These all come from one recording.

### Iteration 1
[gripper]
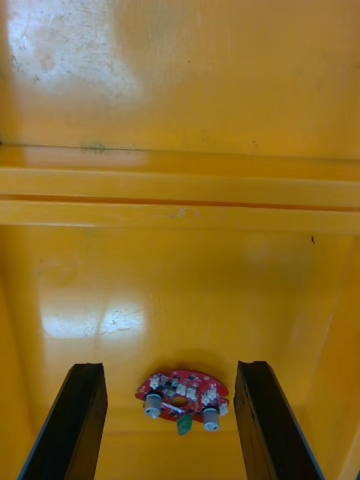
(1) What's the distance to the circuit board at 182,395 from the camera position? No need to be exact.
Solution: approx. 29cm
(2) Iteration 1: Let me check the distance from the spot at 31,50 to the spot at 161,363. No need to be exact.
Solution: approx. 28cm
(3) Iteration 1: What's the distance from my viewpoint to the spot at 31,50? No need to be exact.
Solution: approx. 19cm

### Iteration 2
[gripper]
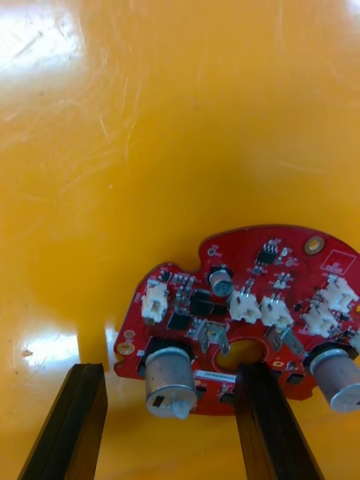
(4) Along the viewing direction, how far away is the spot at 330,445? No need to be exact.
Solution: approx. 14cm
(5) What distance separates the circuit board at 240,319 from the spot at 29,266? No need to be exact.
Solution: approx. 7cm

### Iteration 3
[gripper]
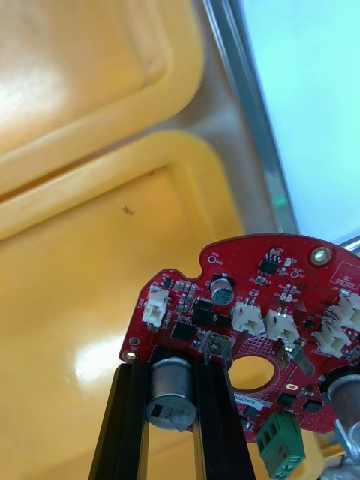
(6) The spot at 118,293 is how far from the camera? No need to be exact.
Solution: approx. 23cm
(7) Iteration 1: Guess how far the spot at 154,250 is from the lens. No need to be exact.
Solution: approx. 25cm

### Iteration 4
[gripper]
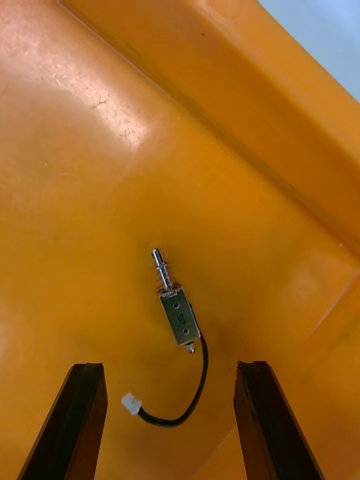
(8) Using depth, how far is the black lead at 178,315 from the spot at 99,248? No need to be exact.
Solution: approx. 6cm
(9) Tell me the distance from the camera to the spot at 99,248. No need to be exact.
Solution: approx. 16cm
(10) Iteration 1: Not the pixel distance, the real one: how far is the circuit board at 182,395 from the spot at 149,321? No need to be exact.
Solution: approx. 9cm
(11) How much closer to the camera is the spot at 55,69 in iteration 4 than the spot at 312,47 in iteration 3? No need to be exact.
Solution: 4cm

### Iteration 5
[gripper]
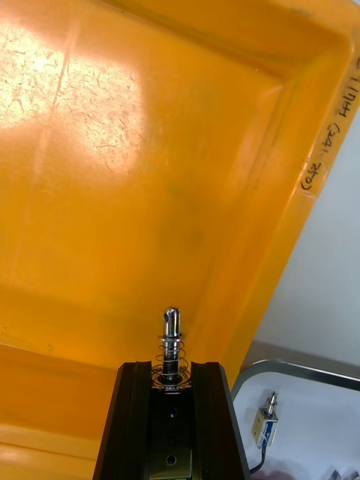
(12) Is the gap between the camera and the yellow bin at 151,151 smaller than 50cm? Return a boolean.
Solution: true
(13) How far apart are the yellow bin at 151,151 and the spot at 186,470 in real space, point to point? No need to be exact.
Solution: approx. 19cm
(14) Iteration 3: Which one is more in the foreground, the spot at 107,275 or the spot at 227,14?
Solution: the spot at 227,14
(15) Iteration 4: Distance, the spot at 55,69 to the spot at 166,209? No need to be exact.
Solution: approx. 9cm
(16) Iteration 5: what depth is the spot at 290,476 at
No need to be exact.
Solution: approx. 31cm
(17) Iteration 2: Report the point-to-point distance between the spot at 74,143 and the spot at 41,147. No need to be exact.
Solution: approx. 1cm
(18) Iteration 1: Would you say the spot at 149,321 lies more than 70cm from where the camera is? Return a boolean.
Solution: false
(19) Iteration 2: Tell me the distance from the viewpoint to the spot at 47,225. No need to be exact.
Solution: approx. 9cm
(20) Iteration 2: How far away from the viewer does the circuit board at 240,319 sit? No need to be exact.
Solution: approx. 9cm
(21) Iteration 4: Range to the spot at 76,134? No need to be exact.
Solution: approx. 15cm
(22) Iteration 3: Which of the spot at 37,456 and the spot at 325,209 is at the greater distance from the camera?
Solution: the spot at 37,456
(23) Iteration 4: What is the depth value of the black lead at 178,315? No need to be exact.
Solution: approx. 16cm
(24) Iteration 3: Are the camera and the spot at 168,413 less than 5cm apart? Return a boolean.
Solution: false
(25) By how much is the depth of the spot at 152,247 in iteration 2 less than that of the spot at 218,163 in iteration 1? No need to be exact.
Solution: 11cm
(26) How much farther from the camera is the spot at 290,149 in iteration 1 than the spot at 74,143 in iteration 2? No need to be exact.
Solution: 14cm
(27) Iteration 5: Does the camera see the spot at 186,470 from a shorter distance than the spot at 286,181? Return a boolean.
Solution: true
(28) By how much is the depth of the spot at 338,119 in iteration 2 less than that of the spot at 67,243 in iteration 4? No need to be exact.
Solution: 7cm
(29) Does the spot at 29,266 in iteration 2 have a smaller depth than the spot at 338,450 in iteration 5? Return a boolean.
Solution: true
